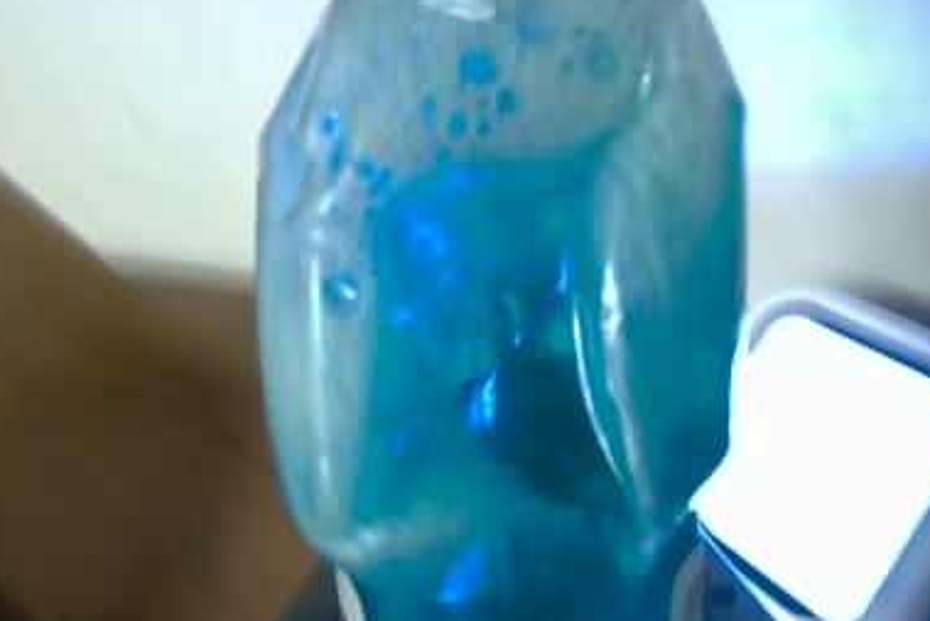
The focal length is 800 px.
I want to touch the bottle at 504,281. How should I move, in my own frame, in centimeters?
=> 0.2 centimeters to the right, 4.7 centimeters up and 1.4 centimeters back
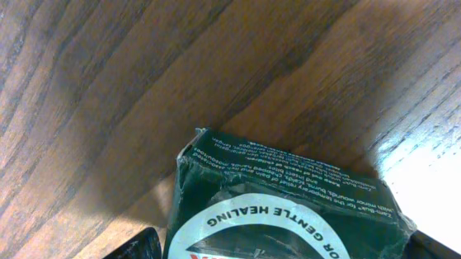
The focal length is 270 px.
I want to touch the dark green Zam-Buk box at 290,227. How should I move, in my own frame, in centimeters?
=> 0.8 centimeters to the right, 2.1 centimeters up and 1.5 centimeters back
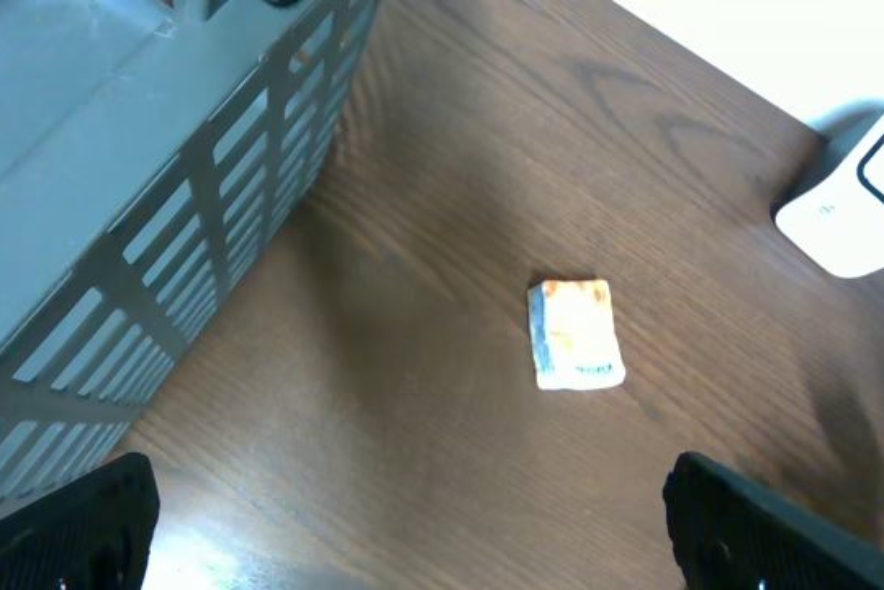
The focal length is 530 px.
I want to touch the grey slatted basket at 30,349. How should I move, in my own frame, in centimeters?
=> 8.6 centimeters to the left, 0.8 centimeters up and 3.3 centimeters forward
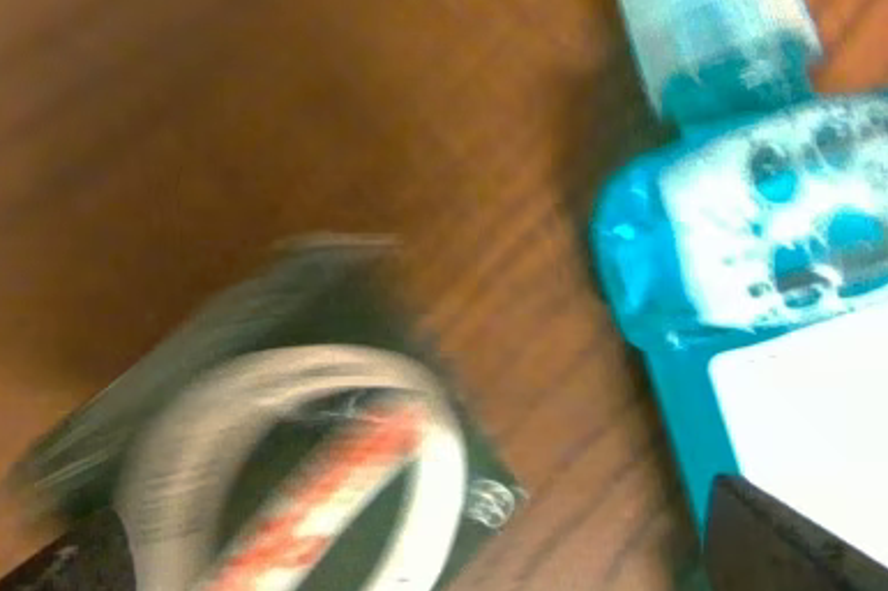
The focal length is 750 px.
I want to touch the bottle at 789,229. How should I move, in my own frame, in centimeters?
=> 7.1 centimeters to the right, 2.4 centimeters up and 5.5 centimeters forward
